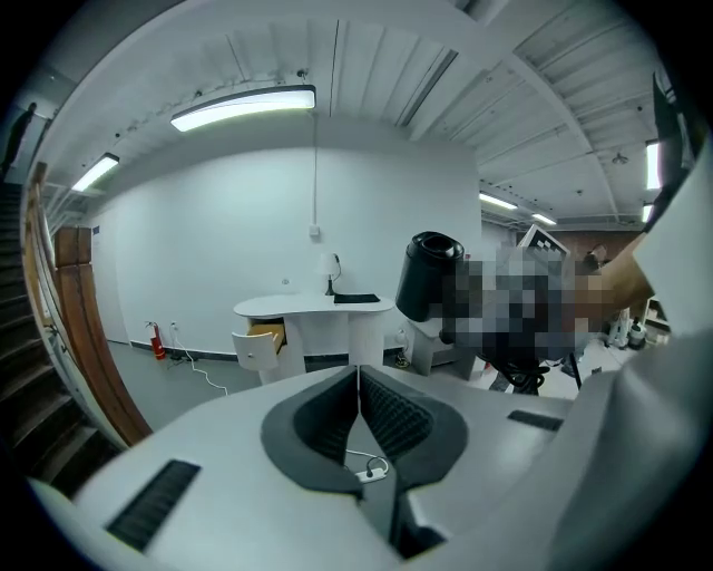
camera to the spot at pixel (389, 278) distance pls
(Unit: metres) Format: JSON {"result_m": 1.66}
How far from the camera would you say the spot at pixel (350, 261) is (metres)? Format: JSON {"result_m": 1.58}
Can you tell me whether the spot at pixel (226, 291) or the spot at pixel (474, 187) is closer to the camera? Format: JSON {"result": "spot at pixel (226, 291)"}
